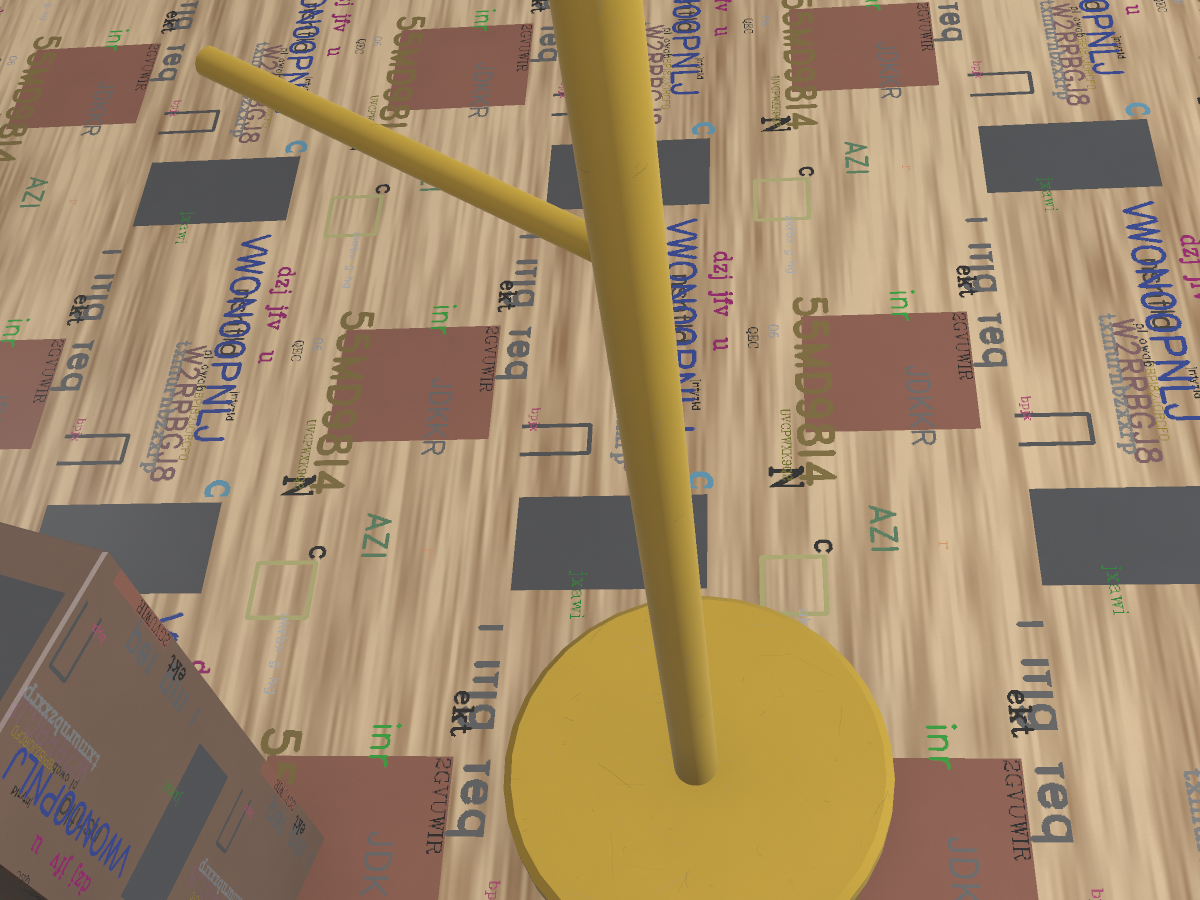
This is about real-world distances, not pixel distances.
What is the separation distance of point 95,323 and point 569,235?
0.438 meters

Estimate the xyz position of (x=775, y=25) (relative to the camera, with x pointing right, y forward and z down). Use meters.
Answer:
(0.088, 0.732, -0.213)

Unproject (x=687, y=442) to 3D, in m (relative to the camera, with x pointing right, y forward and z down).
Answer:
(0.036, 0.595, -0.003)

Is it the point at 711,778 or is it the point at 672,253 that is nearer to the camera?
the point at 711,778

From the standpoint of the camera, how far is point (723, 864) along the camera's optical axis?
1.578 feet

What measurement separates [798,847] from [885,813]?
32 mm

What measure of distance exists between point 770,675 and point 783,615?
0.026 meters

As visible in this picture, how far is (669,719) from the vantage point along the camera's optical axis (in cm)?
46.0

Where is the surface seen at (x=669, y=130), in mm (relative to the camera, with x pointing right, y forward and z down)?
(33, 698, -153)

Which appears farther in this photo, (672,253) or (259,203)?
(259,203)

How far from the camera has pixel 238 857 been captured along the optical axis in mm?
453

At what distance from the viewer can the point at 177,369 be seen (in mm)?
645

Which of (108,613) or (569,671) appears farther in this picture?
(569,671)

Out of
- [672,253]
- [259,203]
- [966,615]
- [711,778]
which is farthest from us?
[259,203]

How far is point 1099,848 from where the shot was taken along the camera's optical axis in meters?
0.485

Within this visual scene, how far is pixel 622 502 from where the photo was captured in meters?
0.582

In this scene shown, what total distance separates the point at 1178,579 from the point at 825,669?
13.8cm

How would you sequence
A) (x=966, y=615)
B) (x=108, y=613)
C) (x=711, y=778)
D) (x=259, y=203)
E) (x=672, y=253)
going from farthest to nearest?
(x=259, y=203) → (x=672, y=253) → (x=966, y=615) → (x=711, y=778) → (x=108, y=613)

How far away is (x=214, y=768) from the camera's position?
426mm

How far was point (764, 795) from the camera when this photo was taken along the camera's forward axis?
0.493m

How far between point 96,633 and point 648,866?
0.212 meters

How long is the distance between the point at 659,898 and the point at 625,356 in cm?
24.1

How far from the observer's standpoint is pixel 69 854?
0.363m
